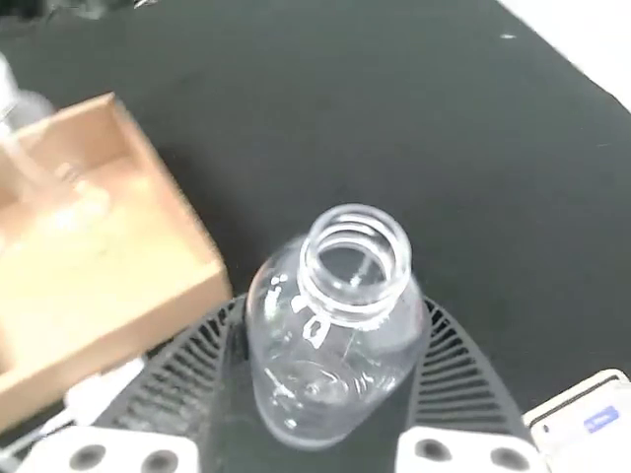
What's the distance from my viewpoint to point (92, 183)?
Approx. 11.8 inches.
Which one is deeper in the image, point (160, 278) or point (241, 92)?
Point (241, 92).
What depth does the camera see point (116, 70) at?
Approx. 13.7 inches.
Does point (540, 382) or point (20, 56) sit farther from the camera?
Point (20, 56).
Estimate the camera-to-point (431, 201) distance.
Approx. 12.2 inches.
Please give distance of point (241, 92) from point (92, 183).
Approx. 5.0 inches.
